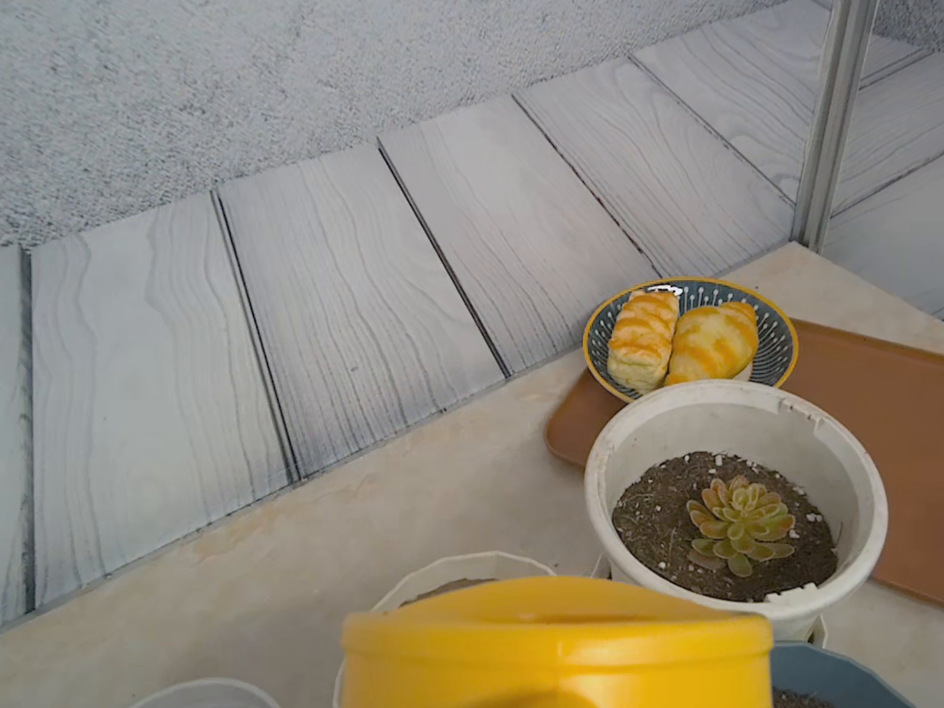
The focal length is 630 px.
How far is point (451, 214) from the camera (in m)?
0.557
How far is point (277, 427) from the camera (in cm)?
56.6
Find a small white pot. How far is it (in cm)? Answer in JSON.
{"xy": [740, 419], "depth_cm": 42.2}
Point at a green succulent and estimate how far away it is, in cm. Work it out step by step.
Location: (747, 520)
Endpoints: (698, 528), (793, 523)
Apparent span = √((793 − 698)² + (528 − 523)²) = 95 px
True span ≈ 5.7 cm
Distance = focal length × true span / apparent span = 630 × 5.7 / 95 = 37.8 cm
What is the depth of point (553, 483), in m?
0.556
